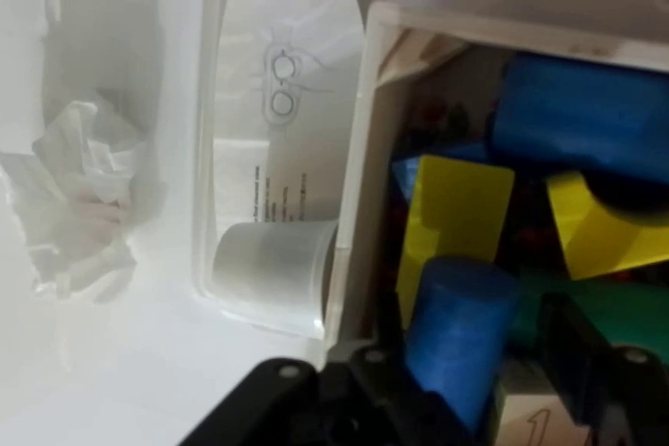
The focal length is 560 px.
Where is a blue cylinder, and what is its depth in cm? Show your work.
Pixel: (469, 295)
Edge pixels: (410, 326), (501, 354)
Size in pixels = sqrt((501 - 410)**2 + (354 - 326)**2) = 95 px
True size ~ 2.8 cm
Distance from the camera = focal length * true size / size in pixels = 560 * 2.8 / 95 = 16.5 cm
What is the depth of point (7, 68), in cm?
24.9
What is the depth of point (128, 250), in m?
0.25
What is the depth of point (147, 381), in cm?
28.1
